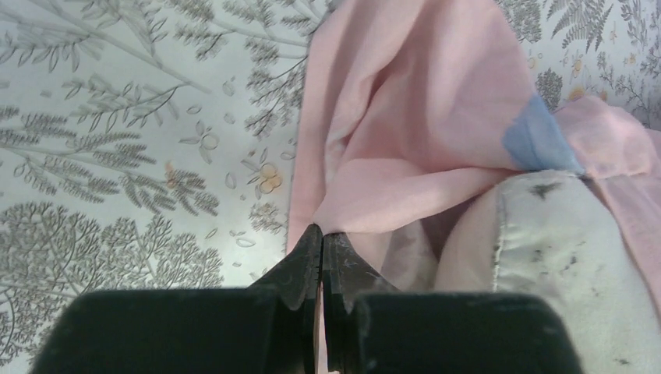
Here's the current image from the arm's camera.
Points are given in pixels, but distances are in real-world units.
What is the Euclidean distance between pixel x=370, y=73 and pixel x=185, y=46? The 3D distance between pixel x=370, y=73 and pixel x=185, y=46 comes to 0.097 metres.
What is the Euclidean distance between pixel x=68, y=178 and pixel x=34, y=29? The 3D distance between pixel x=68, y=178 and pixel x=34, y=29 comes to 0.062 metres.
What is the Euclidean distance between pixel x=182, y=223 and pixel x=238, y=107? The 3D distance between pixel x=182, y=223 and pixel x=238, y=107 comes to 0.069 metres.
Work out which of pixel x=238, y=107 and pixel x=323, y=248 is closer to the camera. Weighing pixel x=238, y=107 against pixel x=323, y=248 for camera distance, the nearer is pixel x=323, y=248.
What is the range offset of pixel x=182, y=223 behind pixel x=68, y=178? Along the optical axis, pixel x=182, y=223 is offset behind pixel x=68, y=178 by 0.029 metres.
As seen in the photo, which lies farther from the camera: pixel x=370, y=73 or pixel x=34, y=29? Between pixel x=370, y=73 and pixel x=34, y=29, the more distant from the lens is pixel x=370, y=73.
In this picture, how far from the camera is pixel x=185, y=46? From the viewpoint of this photo, pixel x=185, y=46 is 0.162 metres away.
